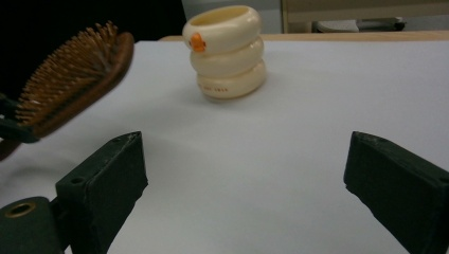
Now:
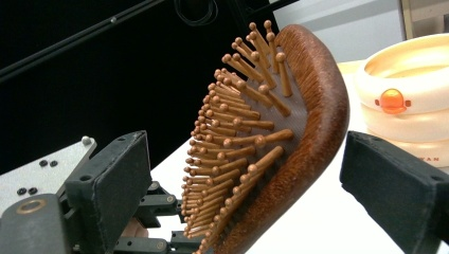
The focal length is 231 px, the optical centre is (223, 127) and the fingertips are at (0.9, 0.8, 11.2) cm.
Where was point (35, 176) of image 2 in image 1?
out of view
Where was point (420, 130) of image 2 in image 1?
[215, 67]
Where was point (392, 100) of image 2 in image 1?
[196, 41]
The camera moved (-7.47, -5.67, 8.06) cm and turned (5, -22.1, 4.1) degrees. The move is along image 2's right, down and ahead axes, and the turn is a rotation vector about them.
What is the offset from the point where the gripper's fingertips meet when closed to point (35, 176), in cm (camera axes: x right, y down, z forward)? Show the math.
Same point in image 1: out of view, so can't triangulate
Depth ≈ 15.5 cm
Right of the camera ≈ -12.8 cm
Down from the camera ≈ 3.3 cm
From the fingertips = (right, down, depth) − fingertips = (-12.8, 3.3, 15.5) − (0.9, 0.8, 11.2) = (-13.7, 2.5, 4.3) cm
Between the fingers? no
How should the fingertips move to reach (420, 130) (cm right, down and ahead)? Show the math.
Same point in image 1: (215, 67)
Lens distortion: small
Without the rotation = (215, 67) rotated by (-5, 22.1, -4.1) degrees = (303, 83)
Parallax in x = 303 − 420 = -117 px
Pixels from centre = 303 − 223 = 80 px
Depth = (focal length × move right − pixels from centre × move ahead) / parallax = (231 × (-7.47) − 80 × 8.06) / (-117) = (-1725.57 − 644.8) / (-117) = -2370.37 / (-117) = 20.3 cm
Right of the camera ≈ 17.6 cm
Down from the camera ≈ 0.3 cm
From the fingertips = (right, down, depth) − fingertips = (17.6, 0.3, 20.3) − (0.9, 0.8, 11.2) = (16.7, -0.5, 9.1) cm
Between the fingers? no
